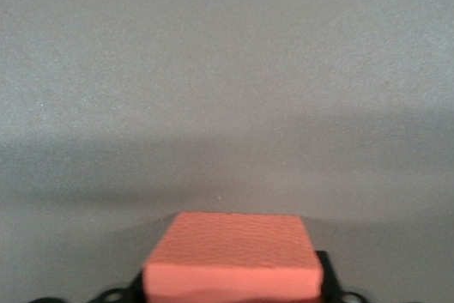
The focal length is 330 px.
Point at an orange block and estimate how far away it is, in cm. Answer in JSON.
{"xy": [232, 280], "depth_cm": 10.6}
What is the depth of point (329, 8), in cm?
15.5
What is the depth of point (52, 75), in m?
0.156
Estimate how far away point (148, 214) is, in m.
0.164
